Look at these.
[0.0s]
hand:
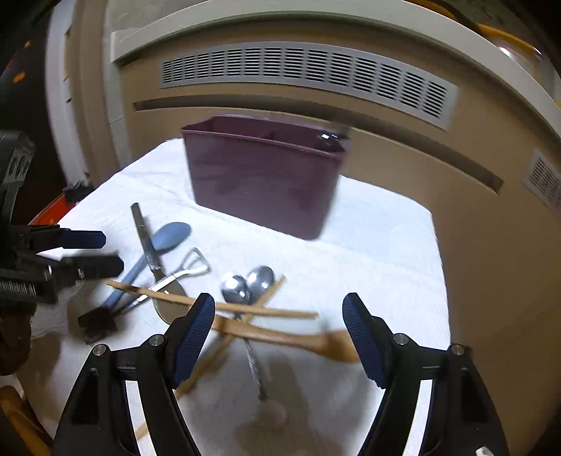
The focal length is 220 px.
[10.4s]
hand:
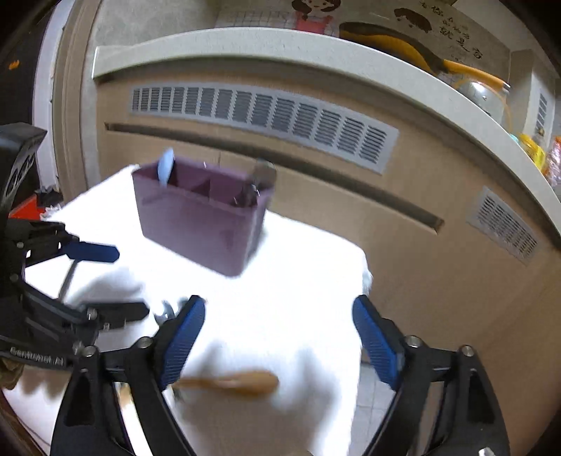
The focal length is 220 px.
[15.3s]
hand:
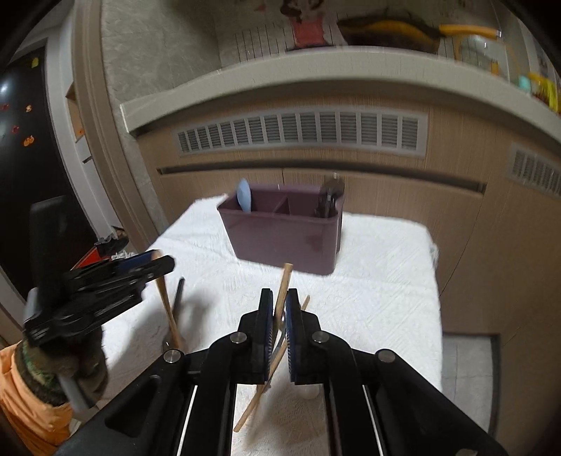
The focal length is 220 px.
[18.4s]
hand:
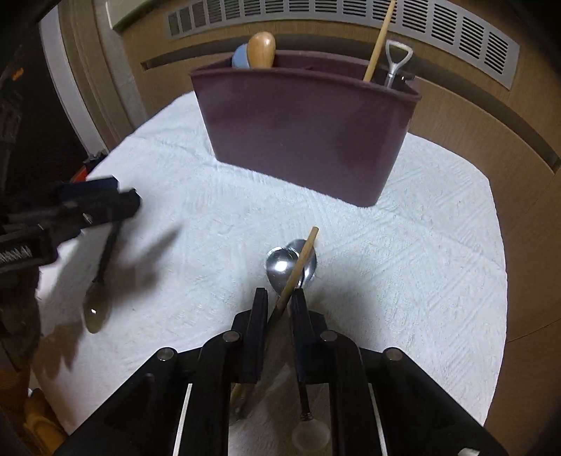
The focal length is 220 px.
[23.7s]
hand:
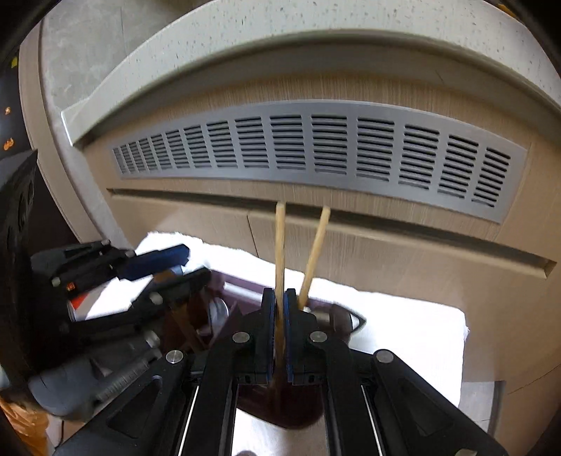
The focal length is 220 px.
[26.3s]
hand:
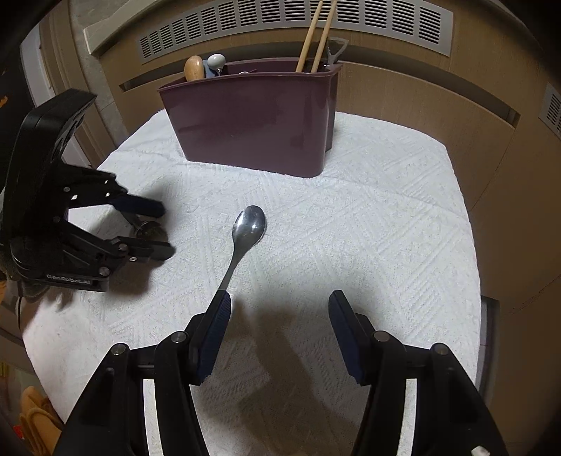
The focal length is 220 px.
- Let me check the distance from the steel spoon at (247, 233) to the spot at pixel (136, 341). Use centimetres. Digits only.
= 12.6
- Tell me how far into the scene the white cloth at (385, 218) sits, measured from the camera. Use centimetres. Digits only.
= 17.2
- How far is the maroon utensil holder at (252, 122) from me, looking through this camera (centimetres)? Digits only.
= 17.3
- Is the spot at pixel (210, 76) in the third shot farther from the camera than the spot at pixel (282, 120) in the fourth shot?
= yes
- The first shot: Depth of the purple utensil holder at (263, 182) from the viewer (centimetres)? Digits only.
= 21.2
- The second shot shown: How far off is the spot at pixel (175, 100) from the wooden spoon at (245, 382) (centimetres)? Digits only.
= 48.1
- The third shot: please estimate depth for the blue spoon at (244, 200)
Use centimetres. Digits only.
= 35.2
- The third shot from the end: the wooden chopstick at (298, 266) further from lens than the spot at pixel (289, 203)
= no
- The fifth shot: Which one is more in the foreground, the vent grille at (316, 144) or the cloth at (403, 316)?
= vent grille
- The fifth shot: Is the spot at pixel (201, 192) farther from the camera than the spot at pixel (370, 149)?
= yes
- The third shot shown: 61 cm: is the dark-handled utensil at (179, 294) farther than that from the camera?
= no
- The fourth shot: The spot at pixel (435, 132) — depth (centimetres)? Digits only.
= 21.8
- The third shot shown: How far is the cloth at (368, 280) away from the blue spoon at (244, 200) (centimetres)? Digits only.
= 23.5
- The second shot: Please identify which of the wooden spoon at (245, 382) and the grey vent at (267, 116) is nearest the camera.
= wooden spoon
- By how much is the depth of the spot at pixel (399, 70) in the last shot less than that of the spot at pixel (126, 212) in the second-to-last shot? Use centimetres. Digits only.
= 23.5
